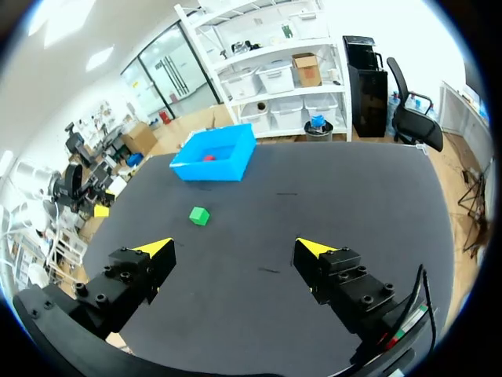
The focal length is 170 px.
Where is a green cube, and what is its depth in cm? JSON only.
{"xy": [200, 216], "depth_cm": 34.9}
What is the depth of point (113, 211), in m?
0.58
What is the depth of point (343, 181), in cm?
30.3
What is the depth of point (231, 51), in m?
1.18
